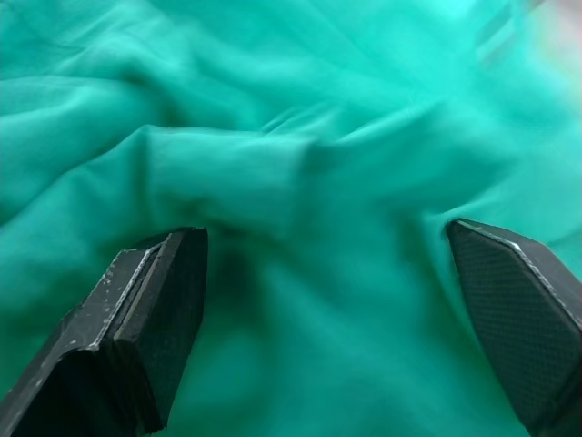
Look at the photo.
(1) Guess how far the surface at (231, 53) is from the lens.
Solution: 4.3 inches
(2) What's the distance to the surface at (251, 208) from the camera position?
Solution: 3.3 inches
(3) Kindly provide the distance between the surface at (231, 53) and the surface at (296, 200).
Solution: 2.2 inches
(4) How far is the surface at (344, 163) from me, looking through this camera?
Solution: 3.6 inches
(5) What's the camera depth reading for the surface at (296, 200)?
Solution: 3.4 inches
